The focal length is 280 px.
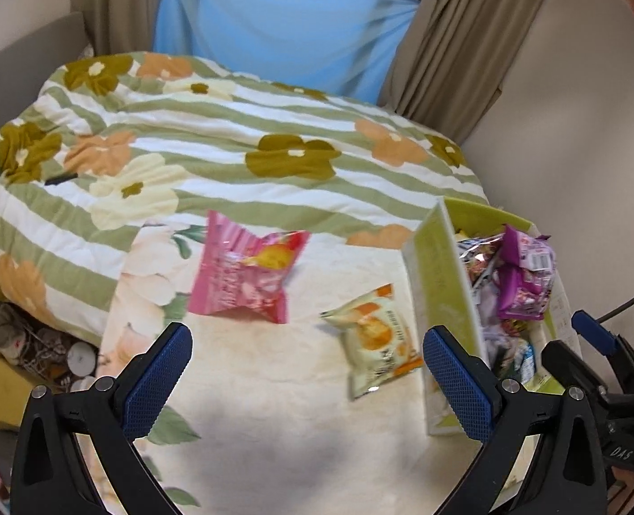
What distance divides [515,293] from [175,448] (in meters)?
0.439

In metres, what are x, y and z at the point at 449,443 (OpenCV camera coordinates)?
(0.196, 0.274, 0.302)

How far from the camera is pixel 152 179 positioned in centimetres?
65.0

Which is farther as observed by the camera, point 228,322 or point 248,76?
point 248,76

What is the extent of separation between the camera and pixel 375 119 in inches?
44.12

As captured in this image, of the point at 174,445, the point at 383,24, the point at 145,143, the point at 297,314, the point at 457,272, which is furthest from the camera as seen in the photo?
the point at 383,24

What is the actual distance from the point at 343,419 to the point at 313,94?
1.252 metres

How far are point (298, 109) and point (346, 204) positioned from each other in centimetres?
47.2

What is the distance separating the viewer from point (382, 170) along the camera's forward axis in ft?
3.016

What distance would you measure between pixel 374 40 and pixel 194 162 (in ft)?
3.545

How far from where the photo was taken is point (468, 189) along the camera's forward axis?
3.403ft

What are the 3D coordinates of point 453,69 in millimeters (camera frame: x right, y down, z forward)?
(700, -936, 1024)

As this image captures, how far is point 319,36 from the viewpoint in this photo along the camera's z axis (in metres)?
1.026

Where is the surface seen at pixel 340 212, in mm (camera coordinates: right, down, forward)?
(63, -122, 743)

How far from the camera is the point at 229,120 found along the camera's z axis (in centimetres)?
82.0

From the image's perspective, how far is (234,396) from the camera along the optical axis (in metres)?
0.282

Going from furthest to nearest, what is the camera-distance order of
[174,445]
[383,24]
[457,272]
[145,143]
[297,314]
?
[383,24] > [145,143] > [297,314] > [457,272] > [174,445]

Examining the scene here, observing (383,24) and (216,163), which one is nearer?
(216,163)

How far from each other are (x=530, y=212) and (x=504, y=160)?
30.6 centimetres

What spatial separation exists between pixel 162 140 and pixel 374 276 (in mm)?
775

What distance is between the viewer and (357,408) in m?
0.311

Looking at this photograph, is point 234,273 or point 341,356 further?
point 341,356

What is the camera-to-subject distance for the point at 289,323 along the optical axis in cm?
35.3
